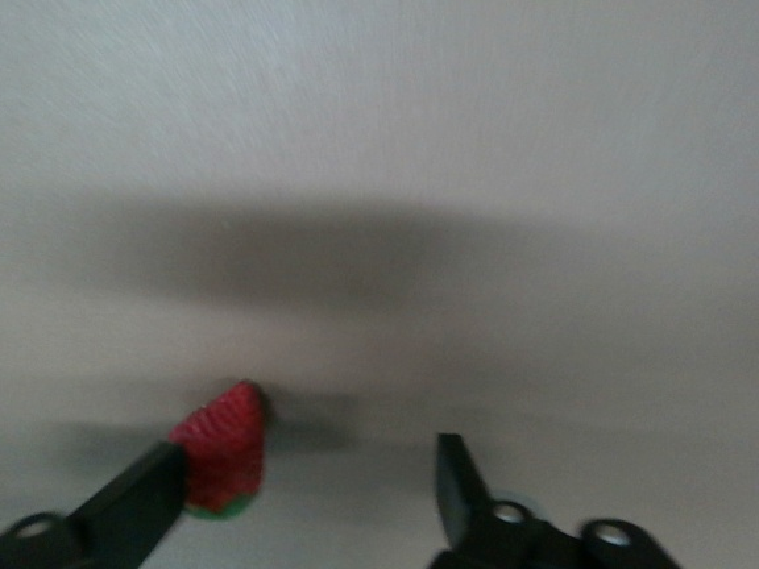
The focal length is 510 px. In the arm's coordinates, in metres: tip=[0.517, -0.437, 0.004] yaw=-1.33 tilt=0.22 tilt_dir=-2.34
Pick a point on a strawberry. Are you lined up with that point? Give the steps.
Strawberry: pixel (222, 453)
Going straight down, the gripper lands at: (308, 438)
Gap right in the picture ≈ -0.025 m
Gap up in the picture ≈ 0.015 m, after correcting for the viewing angle (in raw pixels, the point is below the landing spot)
Picture right, in the arm's axes = (cos(yaw), sin(yaw)) = (cos(-1.33), sin(-1.33)) = (0.238, -0.971)
Picture up, in the arm's axes = (-sin(yaw), cos(yaw)) = (0.971, 0.238)
Move = gap right × picture right + gap up × picture up = -0.025 × (0.238, -0.971) + 0.015 × (0.971, 0.238) = (0.009, 0.028) m
Target = tip + move = (0.517, -0.437) + (0.009, 0.028) = (0.526, -0.409) m
Length of the move = √(0.009² + 0.028²) = 0.029 m
Lined up (within 0.02 m)? 0.029 ≥ 0.02, so no
